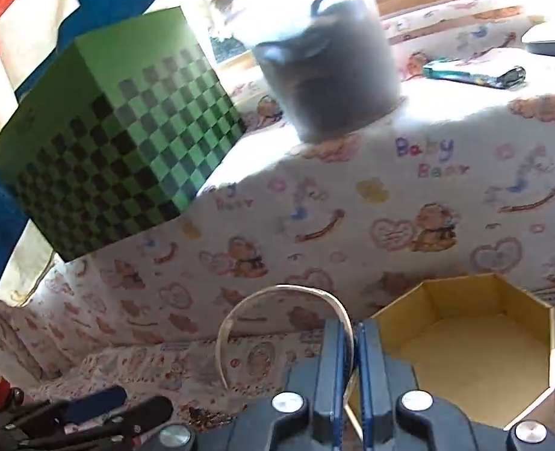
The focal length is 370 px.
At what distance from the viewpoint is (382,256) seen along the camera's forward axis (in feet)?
0.766

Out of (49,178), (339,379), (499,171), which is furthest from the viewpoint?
(49,178)

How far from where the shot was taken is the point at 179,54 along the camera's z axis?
25.7 centimetres

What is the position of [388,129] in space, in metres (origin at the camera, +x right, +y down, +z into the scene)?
(0.058, -0.052, 0.186)

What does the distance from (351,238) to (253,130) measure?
0.138 m

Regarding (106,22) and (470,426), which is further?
(106,22)

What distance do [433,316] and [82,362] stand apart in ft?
1.583

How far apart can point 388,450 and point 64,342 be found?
0.552m

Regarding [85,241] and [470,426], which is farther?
[85,241]

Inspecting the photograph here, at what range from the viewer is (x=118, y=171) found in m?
0.222

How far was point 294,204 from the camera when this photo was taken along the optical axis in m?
0.229

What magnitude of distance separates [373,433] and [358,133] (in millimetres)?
163

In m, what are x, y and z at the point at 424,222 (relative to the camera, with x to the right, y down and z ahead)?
(0.088, -0.002, 0.211)

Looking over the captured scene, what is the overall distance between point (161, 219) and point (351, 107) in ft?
0.460

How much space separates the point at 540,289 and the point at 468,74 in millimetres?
159

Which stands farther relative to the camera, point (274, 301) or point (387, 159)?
point (274, 301)

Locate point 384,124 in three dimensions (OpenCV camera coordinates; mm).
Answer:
(58, -56, 191)

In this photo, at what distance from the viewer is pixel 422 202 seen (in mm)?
202

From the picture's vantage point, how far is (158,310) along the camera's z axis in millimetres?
346

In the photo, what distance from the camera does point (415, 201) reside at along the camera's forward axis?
0.203 meters

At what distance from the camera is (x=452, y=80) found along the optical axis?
0.202 meters

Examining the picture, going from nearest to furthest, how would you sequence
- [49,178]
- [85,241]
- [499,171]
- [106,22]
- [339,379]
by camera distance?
[339,379]
[499,171]
[106,22]
[49,178]
[85,241]

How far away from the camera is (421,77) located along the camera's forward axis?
234 millimetres
